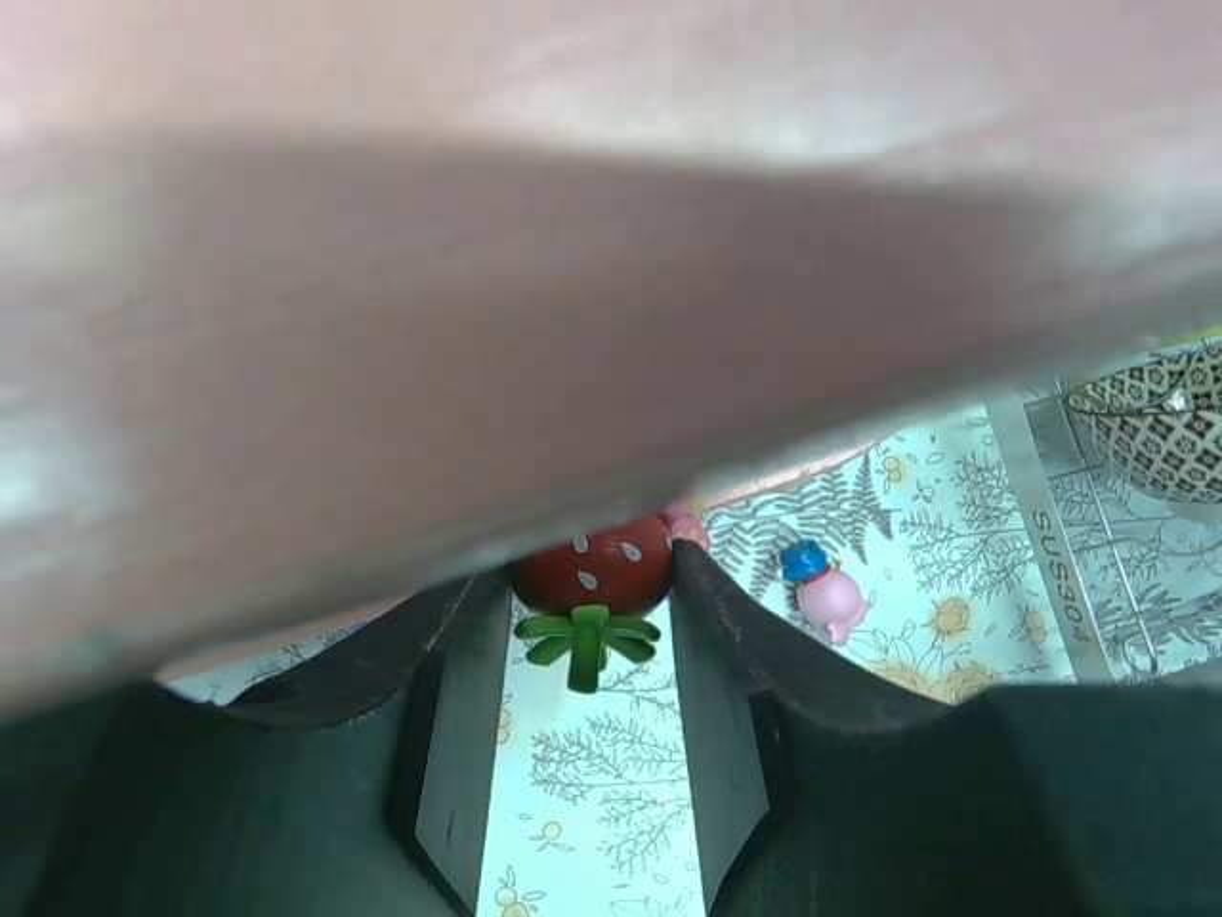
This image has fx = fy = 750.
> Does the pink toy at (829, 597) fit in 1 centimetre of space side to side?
No
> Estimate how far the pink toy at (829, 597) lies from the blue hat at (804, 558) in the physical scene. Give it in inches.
0.8 inches
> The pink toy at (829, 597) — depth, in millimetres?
356 millimetres
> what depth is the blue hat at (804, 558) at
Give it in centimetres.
36.2 centimetres
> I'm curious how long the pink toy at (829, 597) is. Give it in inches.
2.0 inches
